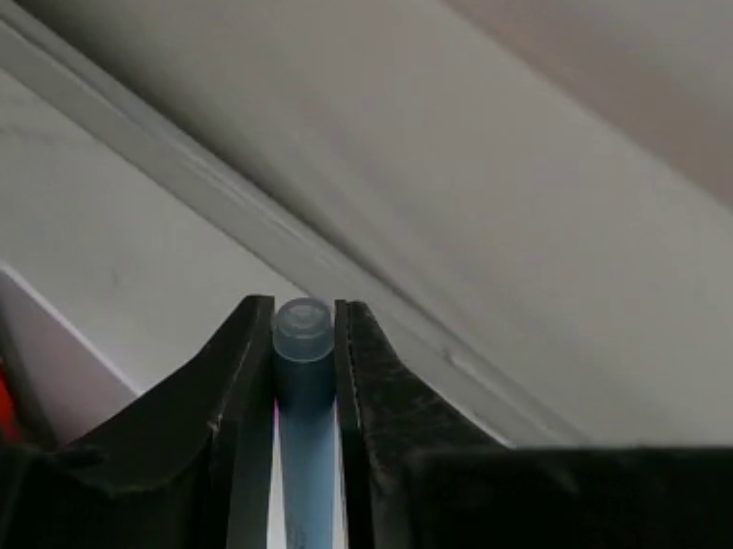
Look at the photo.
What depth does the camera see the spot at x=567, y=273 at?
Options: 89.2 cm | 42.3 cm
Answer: 42.3 cm
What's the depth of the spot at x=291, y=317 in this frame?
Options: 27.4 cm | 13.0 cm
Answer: 13.0 cm
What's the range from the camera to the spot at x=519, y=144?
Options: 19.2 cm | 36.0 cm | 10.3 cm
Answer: 36.0 cm
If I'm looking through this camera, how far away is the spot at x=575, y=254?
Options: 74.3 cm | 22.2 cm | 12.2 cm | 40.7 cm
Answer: 40.7 cm
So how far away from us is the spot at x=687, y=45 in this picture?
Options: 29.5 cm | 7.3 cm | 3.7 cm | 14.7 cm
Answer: 29.5 cm
